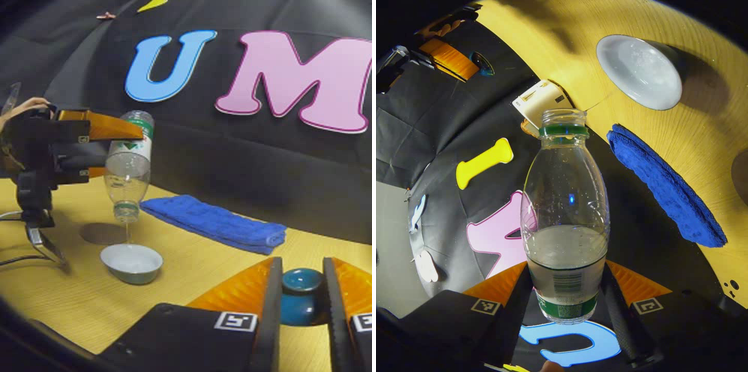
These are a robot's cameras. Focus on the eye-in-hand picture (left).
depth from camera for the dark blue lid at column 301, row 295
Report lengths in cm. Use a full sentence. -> From the viewpoint of this photo, the dark blue lid at column 301, row 295 is 10.1 cm away.
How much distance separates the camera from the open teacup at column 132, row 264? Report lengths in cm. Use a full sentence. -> Seen from the camera, the open teacup at column 132, row 264 lies at a depth of 31.7 cm.
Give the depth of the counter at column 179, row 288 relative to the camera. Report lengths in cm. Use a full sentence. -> In camera coordinates, the counter at column 179, row 288 has a depth of 28.7 cm.
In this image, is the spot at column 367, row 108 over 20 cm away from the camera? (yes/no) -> yes
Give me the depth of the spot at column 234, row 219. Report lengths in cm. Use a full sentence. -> The distance from the camera to the spot at column 234, row 219 is 52.9 cm.
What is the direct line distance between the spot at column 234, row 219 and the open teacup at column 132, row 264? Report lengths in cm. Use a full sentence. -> The estimated distance from the open teacup at column 132, row 264 to the spot at column 234, row 219 is 30.2 cm.
